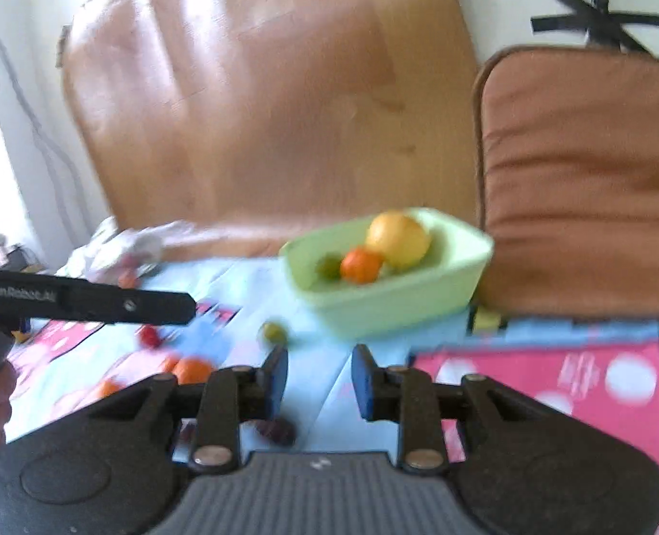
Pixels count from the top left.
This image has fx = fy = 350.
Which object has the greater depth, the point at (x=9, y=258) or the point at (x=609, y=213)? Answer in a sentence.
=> The more distant is the point at (x=9, y=258).
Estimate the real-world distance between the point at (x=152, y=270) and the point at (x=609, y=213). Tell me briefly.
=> About 682 mm apart.
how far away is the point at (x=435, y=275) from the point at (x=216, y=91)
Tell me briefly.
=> Best guess: 395 mm.
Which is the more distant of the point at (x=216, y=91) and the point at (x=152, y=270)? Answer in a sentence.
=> The point at (x=152, y=270) is further away.
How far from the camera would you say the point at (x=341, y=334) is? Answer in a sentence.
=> The point at (x=341, y=334) sits about 284 mm away.
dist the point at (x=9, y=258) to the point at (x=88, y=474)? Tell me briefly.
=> Just about 937 mm.
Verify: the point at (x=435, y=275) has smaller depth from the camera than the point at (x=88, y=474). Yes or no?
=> No
